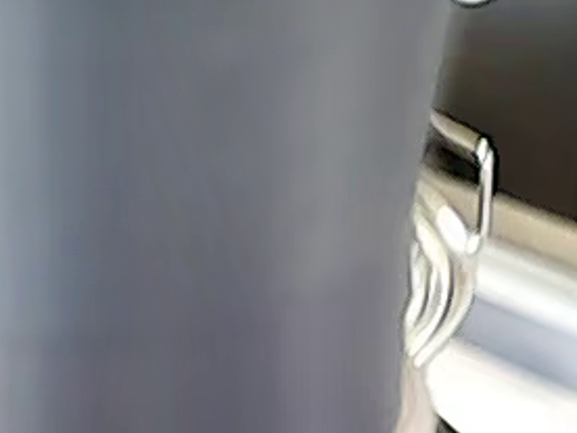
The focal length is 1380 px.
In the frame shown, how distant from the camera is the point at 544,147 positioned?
1.847ft

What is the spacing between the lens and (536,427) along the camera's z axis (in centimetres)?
23.6

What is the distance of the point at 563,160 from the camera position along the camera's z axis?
0.56m

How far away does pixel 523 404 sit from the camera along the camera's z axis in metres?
0.24

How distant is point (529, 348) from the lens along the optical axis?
9.75 inches

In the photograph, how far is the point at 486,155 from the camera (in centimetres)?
57.7

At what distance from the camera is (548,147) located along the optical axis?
56.2 cm

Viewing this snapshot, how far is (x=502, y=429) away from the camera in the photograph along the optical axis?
0.23 m

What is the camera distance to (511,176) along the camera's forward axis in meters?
0.58
